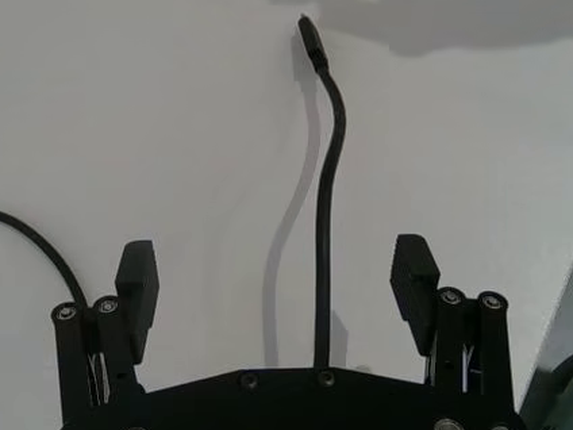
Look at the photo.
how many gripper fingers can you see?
There are two gripper fingers.
Which is farther out, point (438, 187) or point (15, 4)?
point (15, 4)
Point (493, 191) is how far from the camera, in inches? Number only.
9.9
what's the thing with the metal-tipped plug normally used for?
charging or connecting a device
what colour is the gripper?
black
